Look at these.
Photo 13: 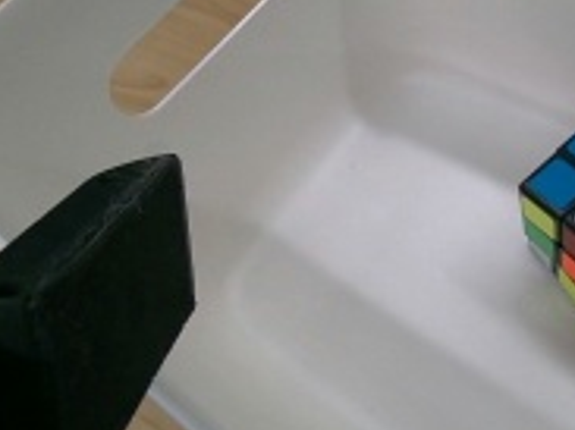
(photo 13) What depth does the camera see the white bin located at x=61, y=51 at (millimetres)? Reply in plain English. The depth of the white bin located at x=61, y=51 is 211 mm.
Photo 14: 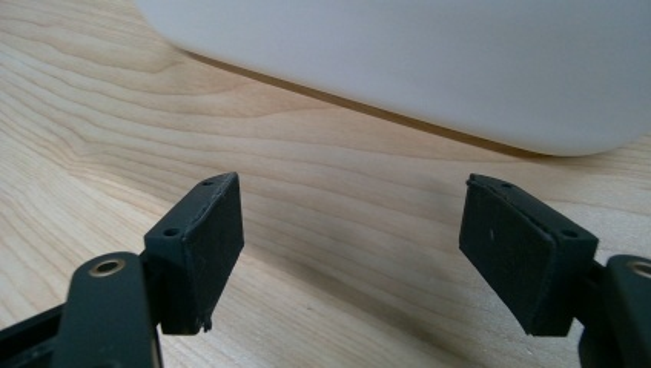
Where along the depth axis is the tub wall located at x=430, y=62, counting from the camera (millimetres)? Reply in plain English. In camera coordinates, the tub wall located at x=430, y=62 has a depth of 106 mm.
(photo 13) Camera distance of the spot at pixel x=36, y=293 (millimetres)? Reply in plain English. The spot at pixel x=36, y=293 lies at roughly 70 mm from the camera.
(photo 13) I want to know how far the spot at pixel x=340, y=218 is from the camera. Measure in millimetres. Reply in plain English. The picture puts the spot at pixel x=340, y=218 at a depth of 298 mm.
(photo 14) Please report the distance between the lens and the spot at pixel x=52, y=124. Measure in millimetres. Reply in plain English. The spot at pixel x=52, y=124 sits 189 mm from the camera.
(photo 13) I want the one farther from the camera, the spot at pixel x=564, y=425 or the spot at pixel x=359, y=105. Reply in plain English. Comparing the spot at pixel x=359, y=105 and the spot at pixel x=564, y=425, the more distant object is the spot at pixel x=359, y=105.
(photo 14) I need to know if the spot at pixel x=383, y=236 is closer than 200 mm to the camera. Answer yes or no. yes
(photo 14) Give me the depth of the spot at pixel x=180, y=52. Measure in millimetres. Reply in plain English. The depth of the spot at pixel x=180, y=52 is 202 mm.
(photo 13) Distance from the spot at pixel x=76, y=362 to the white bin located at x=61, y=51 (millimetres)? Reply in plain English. The Euclidean distance from the white bin located at x=61, y=51 to the spot at pixel x=76, y=362 measures 156 mm.
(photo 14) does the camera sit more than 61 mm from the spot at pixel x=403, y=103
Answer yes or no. yes
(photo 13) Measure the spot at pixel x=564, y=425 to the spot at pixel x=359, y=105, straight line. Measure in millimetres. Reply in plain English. The distance from the spot at pixel x=564, y=425 to the spot at pixel x=359, y=105 is 164 mm.
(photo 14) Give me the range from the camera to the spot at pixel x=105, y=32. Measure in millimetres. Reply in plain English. The spot at pixel x=105, y=32 appears at a camera distance of 228 mm.
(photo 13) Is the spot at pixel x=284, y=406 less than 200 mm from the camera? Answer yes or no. no
